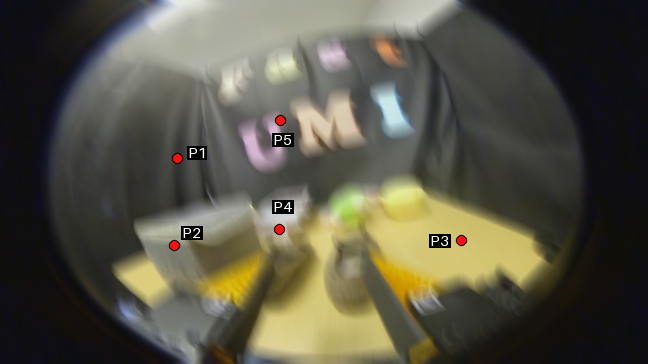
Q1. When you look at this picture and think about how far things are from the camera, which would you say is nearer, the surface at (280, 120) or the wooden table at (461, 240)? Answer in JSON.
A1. {"value": "wooden table at (461, 240)"}

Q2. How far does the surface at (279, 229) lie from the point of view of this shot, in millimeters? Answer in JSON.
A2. {"value_mm": 581}

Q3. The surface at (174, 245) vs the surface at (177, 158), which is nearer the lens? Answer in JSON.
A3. {"value": "surface at (174, 245)"}

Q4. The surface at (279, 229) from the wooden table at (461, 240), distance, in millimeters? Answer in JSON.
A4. {"value_mm": 544}

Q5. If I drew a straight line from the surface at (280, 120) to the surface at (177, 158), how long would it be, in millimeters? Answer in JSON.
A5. {"value_mm": 750}

